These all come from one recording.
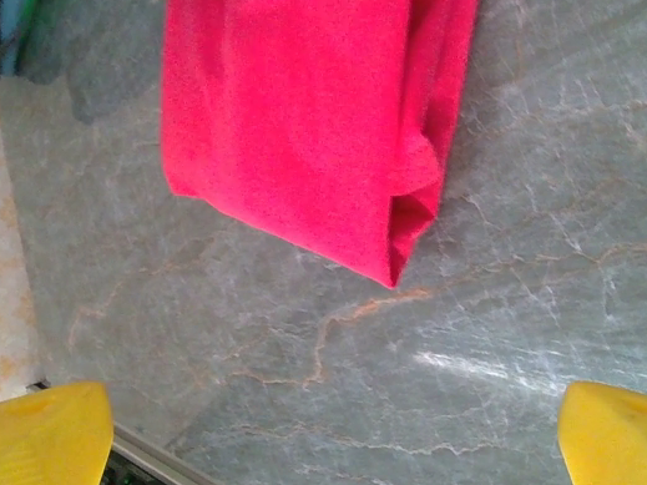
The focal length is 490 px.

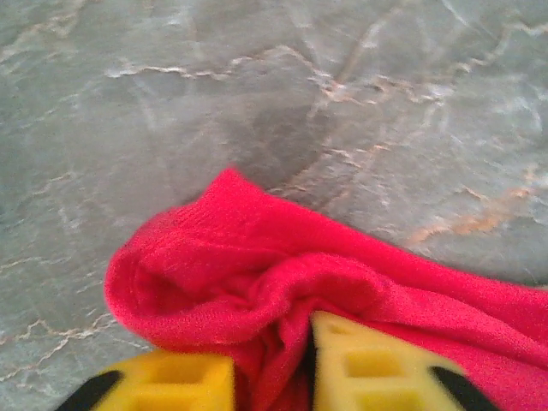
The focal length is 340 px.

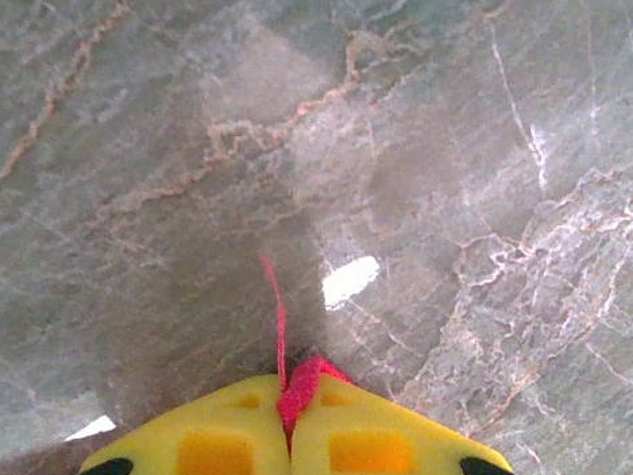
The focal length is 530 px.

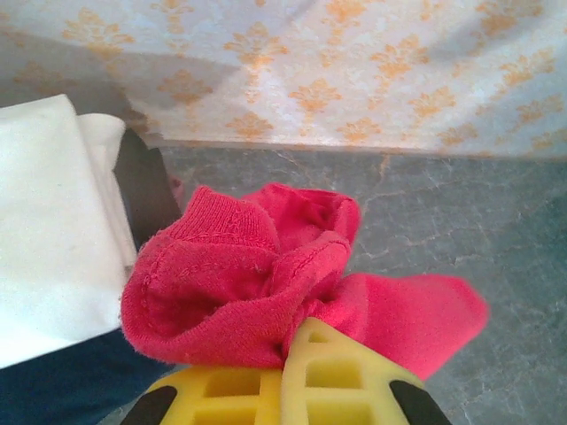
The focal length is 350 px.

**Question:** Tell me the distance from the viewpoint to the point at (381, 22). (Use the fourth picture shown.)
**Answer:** 30.4 cm

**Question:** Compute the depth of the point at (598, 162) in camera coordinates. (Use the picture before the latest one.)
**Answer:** 9.7 cm

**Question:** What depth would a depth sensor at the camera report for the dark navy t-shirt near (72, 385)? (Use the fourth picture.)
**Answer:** 23.8 cm

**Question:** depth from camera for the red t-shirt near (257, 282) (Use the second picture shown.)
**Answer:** 8.4 cm

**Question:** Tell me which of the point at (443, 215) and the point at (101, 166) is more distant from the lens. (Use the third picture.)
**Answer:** The point at (443, 215)

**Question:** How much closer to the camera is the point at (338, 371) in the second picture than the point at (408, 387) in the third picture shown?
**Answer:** 4.3 cm

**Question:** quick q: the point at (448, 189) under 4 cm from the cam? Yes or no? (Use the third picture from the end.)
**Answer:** No

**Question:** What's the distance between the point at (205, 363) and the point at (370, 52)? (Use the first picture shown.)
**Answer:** 28.9 cm

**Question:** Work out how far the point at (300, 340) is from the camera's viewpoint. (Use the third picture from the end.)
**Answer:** 7.8 cm

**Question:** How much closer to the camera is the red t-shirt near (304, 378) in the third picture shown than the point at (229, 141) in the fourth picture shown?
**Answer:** 38.1 cm

